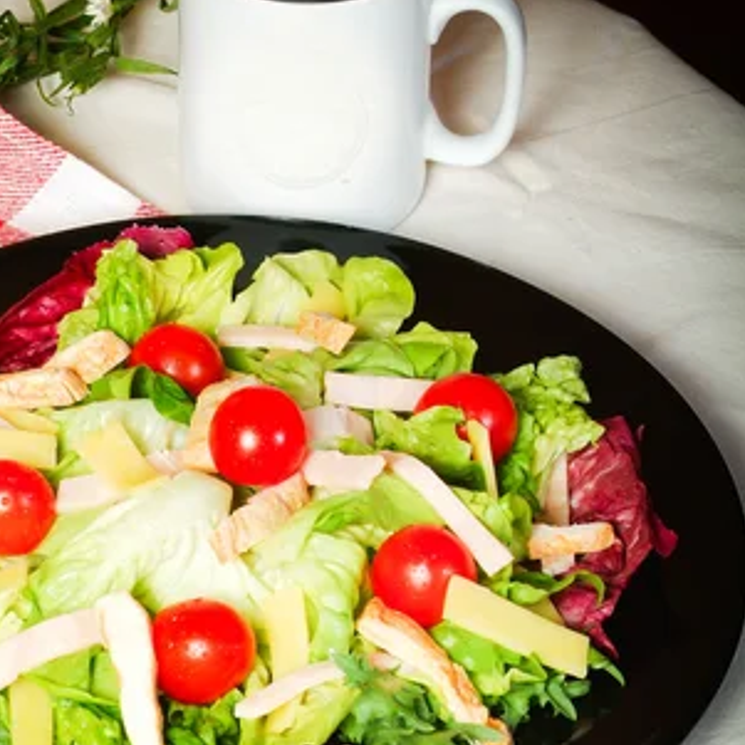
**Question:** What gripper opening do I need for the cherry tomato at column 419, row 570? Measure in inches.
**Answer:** 1.0 in

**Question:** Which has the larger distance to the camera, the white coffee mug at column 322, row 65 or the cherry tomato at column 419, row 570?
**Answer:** the white coffee mug

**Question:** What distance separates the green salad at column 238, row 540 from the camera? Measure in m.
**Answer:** 0.713 m

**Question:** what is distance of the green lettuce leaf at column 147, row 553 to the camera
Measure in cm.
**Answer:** 71.5 cm

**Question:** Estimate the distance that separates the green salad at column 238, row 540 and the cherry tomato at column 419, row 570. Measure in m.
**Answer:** 0.052 m

